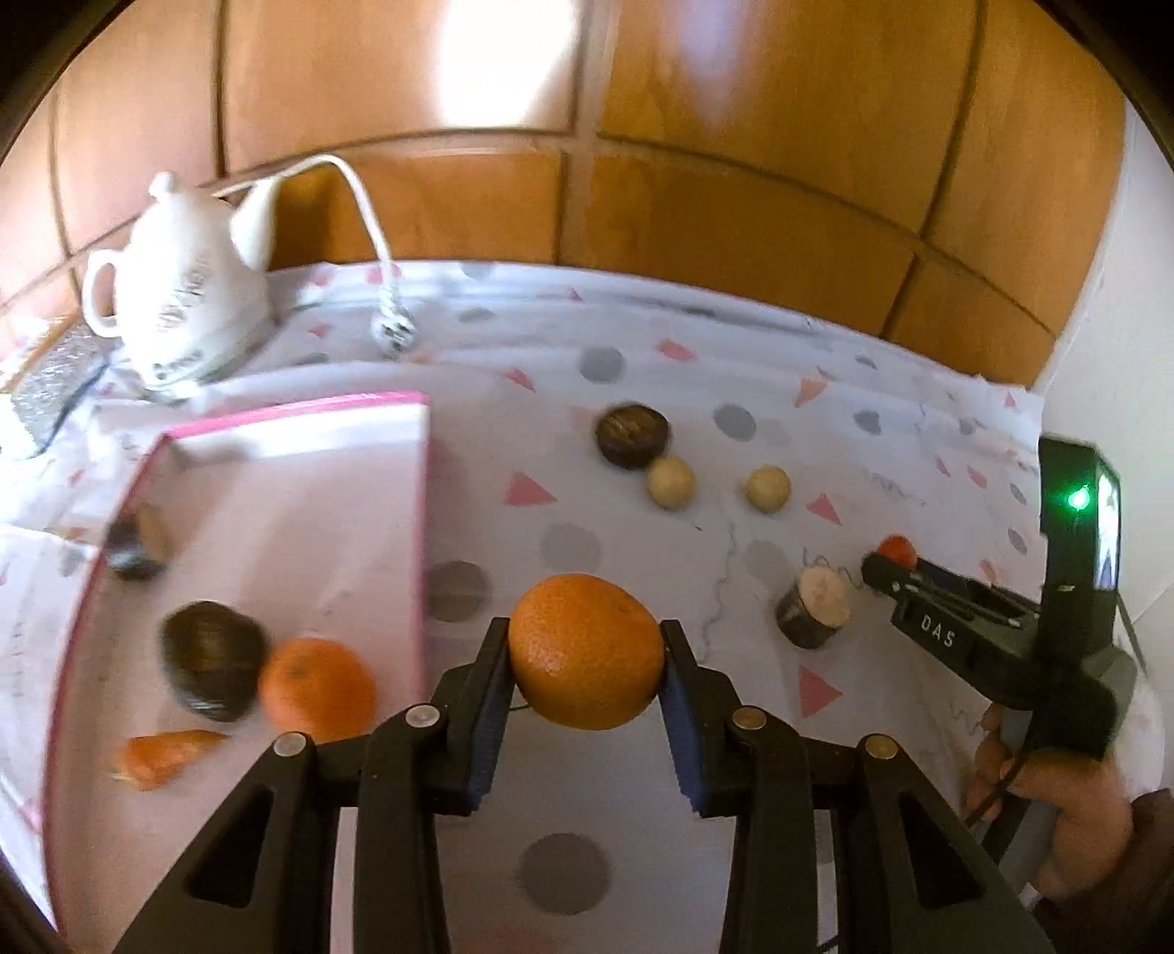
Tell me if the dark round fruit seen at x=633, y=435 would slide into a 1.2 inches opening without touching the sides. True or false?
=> false
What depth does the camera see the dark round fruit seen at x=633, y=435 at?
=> 9.4 inches
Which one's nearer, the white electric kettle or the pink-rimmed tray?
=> the pink-rimmed tray
